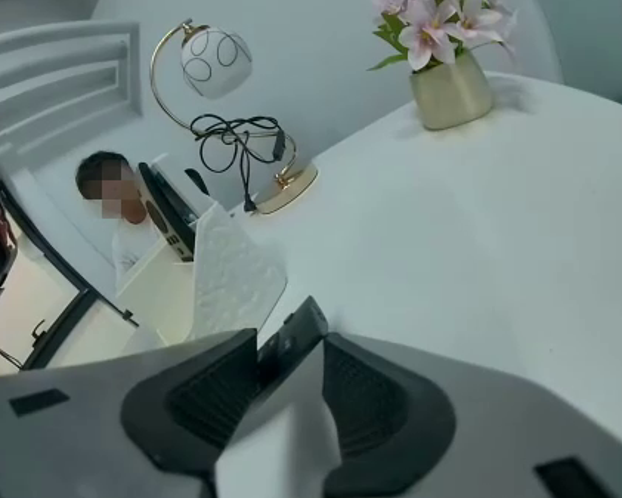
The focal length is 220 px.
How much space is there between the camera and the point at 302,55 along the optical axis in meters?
0.840

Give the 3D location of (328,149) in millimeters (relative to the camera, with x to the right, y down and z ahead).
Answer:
(45, -234, 497)

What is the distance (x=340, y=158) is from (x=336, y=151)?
2.62 inches

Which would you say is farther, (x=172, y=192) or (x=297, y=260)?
(x=297, y=260)

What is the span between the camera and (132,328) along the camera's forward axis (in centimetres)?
108.0

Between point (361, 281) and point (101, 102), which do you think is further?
point (101, 102)

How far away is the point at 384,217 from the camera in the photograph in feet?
0.675

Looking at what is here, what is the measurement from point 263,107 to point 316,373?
1.282 meters

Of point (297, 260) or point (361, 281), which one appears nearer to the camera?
point (361, 281)

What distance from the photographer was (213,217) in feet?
0.546

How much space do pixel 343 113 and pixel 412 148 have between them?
3.084 ft

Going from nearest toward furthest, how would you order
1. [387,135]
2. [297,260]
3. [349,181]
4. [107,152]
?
[297,260] < [349,181] < [387,135] < [107,152]

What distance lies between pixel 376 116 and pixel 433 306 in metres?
1.150

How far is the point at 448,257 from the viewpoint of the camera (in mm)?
137

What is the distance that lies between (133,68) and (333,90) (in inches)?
54.52

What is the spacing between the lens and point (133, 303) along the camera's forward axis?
0.567 feet

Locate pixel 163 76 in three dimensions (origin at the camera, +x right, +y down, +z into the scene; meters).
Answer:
(-0.919, -1.073, 0.968)

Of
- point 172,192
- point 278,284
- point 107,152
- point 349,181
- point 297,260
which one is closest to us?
point 172,192

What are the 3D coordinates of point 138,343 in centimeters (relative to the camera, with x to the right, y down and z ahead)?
(-33.1, 19.6, 35.3)

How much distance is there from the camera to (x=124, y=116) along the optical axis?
1089 millimetres

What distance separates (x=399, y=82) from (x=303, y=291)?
44.81 inches

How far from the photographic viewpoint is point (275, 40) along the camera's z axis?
79.8 cm

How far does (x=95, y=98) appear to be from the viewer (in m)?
0.901
